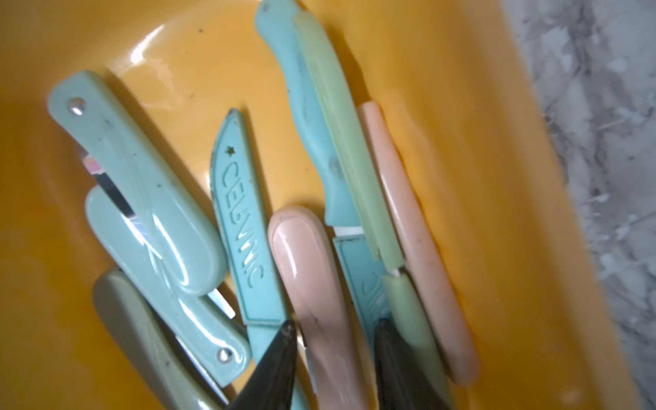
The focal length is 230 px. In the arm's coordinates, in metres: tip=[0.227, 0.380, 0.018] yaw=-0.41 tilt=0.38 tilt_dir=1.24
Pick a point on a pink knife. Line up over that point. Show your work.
Pink knife: at (299, 244)
Where the gripper would land: (330, 334)
Error right in the picture ≈ -0.012 m
Error up in the picture ≈ 0.037 m
Picture right, in the arm's axes = (cos(yaw), sin(yaw)) = (cos(-0.41), sin(-0.41)) = (0.917, -0.399)
Picture up, in the arm's axes = (-sin(yaw), cos(yaw)) = (0.399, 0.917)
Move = error right × picture right + error up × picture up = -0.012 × (0.917, -0.399) + 0.037 × (0.399, 0.917) = (0.004, 0.039) m
Goal = tip + move = (0.227, 0.380) + (0.004, 0.039) = (0.231, 0.419) m
Length of the move = √(0.004² + 0.039²) = 0.039 m
Lined up before moving (within 0.02 m)? 0.039 ≥ 0.02, so no
